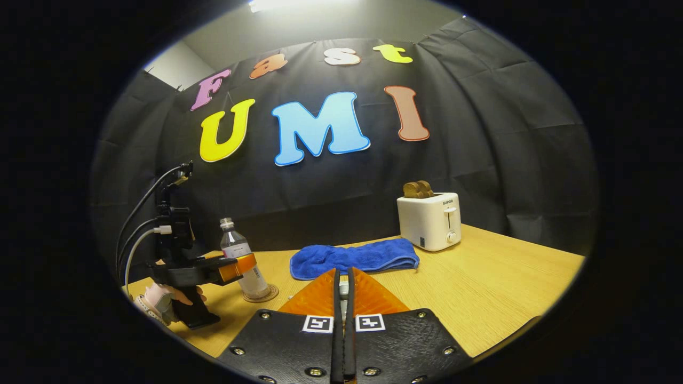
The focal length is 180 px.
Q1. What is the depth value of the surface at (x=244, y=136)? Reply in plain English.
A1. From the lens, the surface at (x=244, y=136) is about 597 mm away.

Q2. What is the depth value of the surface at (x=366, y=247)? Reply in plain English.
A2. From the lens, the surface at (x=366, y=247) is about 456 mm away.

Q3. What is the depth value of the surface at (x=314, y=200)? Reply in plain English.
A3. From the lens, the surface at (x=314, y=200) is about 599 mm away.

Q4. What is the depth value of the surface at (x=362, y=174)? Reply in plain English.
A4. From the lens, the surface at (x=362, y=174) is about 604 mm away.

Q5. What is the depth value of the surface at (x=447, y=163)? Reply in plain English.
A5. From the lens, the surface at (x=447, y=163) is about 625 mm away.

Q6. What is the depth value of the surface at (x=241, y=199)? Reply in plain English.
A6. From the lens, the surface at (x=241, y=199) is about 595 mm away.

